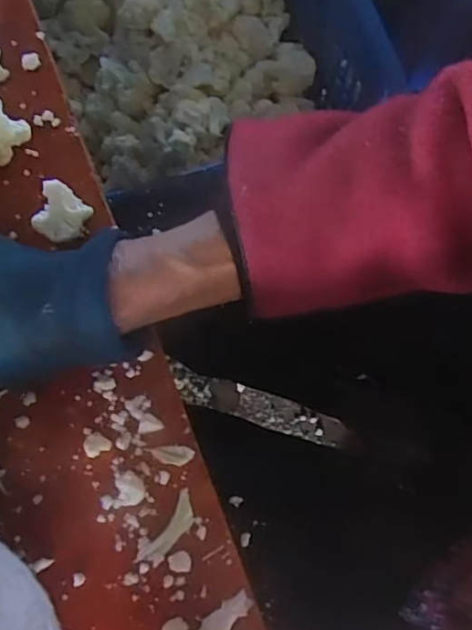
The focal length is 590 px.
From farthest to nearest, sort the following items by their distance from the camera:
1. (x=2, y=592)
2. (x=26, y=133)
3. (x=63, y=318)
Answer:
1. (x=26, y=133)
2. (x=63, y=318)
3. (x=2, y=592)

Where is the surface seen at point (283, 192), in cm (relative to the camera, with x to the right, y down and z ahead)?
(2.2, -5.7, 28.0)

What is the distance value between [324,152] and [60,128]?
16.3cm

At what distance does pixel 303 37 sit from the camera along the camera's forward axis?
0.594 meters

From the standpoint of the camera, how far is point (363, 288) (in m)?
0.305

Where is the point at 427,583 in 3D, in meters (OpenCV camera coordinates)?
(0.093, 0.131, 0.285)

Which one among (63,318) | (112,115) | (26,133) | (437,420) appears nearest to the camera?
(63,318)

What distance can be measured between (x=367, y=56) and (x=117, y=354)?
1.272 ft

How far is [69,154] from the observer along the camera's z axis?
35.0 centimetres

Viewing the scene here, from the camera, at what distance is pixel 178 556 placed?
290mm

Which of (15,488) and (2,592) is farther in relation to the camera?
(15,488)

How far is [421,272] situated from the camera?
0.300 m

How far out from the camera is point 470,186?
0.280 meters

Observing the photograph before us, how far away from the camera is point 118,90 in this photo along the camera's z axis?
0.591 metres

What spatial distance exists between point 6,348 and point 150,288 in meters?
0.070

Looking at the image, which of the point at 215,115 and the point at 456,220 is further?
the point at 215,115

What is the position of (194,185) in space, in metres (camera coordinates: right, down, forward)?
(-0.026, -0.079, 0.366)

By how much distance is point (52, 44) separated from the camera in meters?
0.640

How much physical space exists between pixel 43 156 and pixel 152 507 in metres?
0.212

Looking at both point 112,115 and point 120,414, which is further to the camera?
point 112,115

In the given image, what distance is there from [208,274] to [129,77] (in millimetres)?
379

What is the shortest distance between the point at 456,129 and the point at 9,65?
0.867ft

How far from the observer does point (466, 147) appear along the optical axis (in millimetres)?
276
